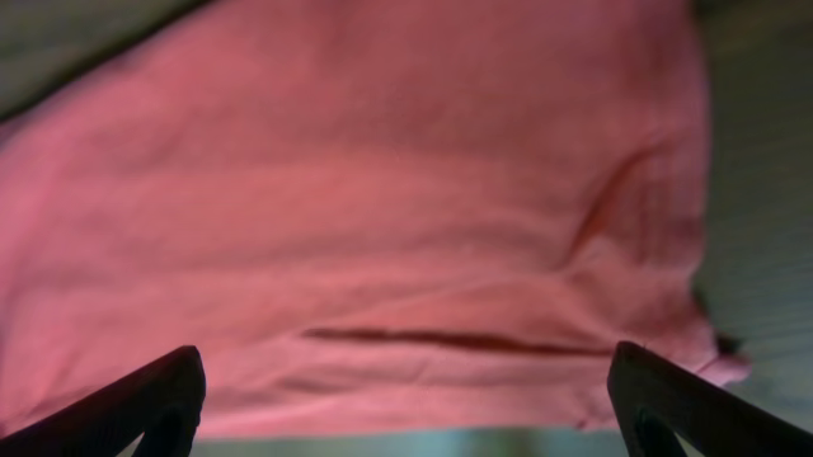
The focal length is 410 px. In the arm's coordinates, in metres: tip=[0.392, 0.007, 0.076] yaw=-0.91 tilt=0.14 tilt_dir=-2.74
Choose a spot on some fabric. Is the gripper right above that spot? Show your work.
Fabric: at (360, 192)
Spot straight below the gripper: (411, 197)
Gap right in the picture ≈ -0.022 m
Gap up in the picture ≈ 0.002 m
Picture right, in the arm's axes = (cos(yaw), sin(yaw)) = (cos(-0.91), sin(-0.91)) = (0.614, -0.790)
Picture up, in the arm's axes = (-sin(yaw), cos(yaw)) = (0.790, 0.614)
Move = gap right · picture right + gap up · picture up = -0.022 · (0.614, -0.790) + 0.002 · (0.790, 0.614) = (-0.012, 0.019) m
New position = tip + move = (0.392, 0.007) + (-0.012, 0.019) = (0.380, 0.026) m
Distance to move = √((-0.012)² + 0.019²) = 0.022 m
Lined up (within 0.02 m)? 0.022 ≥ 0.02, so no
